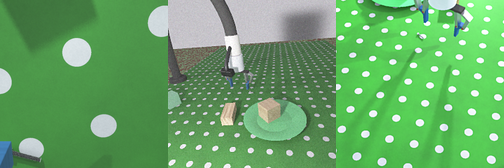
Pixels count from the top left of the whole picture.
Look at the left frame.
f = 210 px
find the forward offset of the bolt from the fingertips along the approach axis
1 inch
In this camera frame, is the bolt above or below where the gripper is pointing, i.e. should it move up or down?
down
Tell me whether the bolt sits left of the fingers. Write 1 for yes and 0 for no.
1
